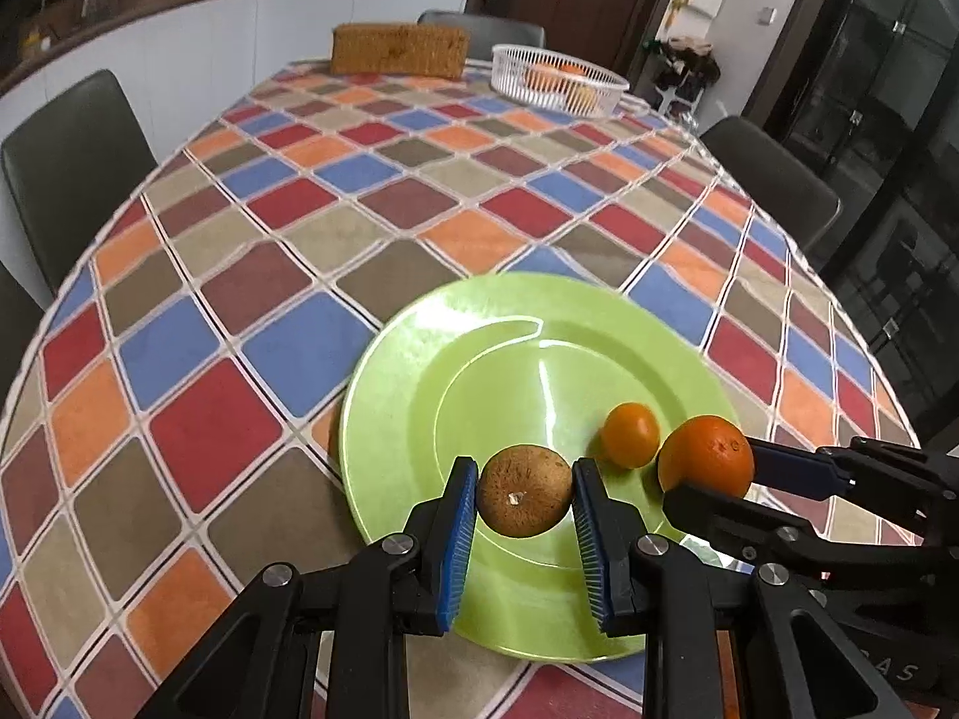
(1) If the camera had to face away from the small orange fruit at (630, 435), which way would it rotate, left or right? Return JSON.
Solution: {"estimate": "left"}
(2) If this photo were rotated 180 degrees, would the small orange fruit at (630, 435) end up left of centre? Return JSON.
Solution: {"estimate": "yes"}
